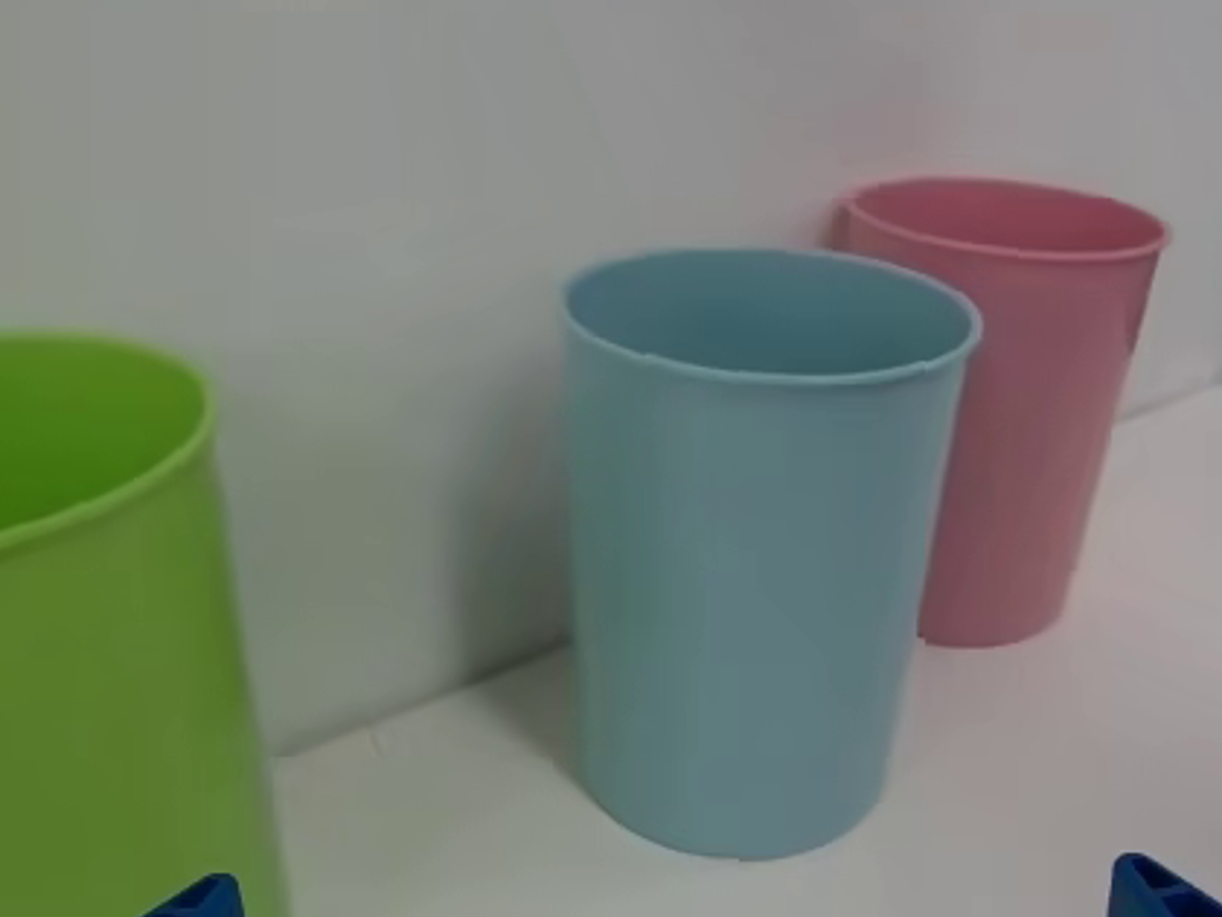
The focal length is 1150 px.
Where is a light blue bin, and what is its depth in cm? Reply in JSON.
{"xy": [757, 560], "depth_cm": 41.9}
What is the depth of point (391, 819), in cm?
50.7
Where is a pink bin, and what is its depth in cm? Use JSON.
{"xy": [1013, 397], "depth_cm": 56.3}
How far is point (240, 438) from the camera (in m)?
0.47
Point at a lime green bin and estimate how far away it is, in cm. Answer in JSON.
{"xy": [100, 659], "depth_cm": 29.8}
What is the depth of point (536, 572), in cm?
59.6
